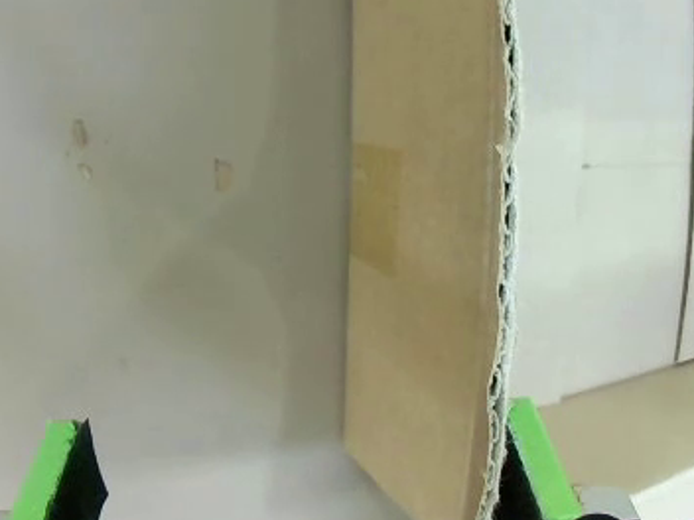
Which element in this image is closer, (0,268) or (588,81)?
(0,268)

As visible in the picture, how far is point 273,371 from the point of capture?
0.304 meters

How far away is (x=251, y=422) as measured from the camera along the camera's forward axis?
0.305 m

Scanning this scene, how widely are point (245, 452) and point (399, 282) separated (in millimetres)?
107

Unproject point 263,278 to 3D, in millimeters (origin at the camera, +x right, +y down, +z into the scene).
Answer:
(-34, 8, 293)

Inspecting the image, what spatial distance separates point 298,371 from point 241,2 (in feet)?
0.514

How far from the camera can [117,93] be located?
25.2cm

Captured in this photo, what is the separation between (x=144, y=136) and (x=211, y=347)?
91 mm

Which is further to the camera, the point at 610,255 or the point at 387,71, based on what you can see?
the point at 610,255

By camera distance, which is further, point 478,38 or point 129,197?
point 129,197

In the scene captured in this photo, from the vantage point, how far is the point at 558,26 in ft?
1.077

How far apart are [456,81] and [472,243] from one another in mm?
50

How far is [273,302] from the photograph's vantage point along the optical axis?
29.7 centimetres

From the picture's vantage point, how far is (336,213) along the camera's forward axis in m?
0.301

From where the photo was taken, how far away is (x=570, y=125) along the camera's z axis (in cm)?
34.1

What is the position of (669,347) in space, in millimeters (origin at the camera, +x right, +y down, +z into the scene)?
(199, 55, 409)

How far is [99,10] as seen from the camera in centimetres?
24.2

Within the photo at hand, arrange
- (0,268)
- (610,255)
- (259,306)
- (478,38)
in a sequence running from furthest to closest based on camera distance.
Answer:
(610,255) > (259,306) > (0,268) > (478,38)

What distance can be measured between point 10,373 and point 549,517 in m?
0.222

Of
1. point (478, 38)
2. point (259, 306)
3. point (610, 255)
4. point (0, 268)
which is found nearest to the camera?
point (478, 38)

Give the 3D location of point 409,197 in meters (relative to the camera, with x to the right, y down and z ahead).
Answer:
(0.022, -0.022, 0.254)

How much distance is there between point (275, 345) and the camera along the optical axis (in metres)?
0.301
